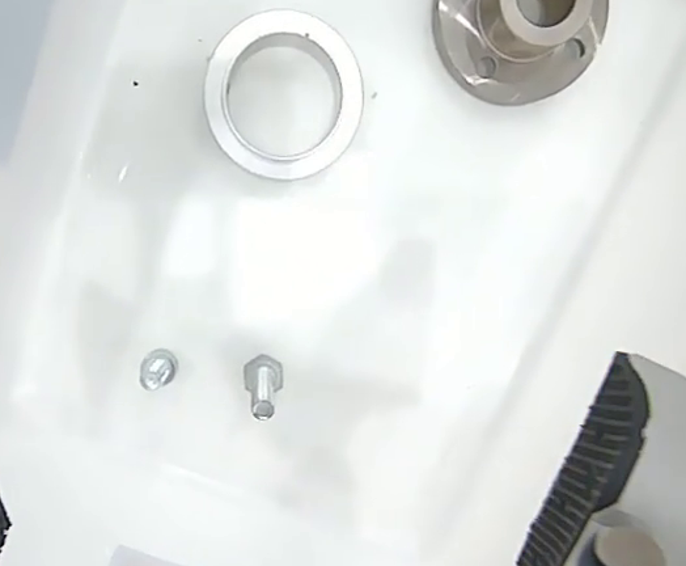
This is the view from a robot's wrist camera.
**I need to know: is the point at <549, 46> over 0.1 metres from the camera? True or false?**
true

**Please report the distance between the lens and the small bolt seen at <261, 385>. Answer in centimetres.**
Roughly 22 centimetres.

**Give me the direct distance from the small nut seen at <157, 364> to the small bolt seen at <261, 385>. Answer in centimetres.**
Around 4 centimetres.

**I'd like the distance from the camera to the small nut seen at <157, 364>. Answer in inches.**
Its depth is about 9 inches.

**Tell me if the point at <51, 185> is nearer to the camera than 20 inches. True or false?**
true

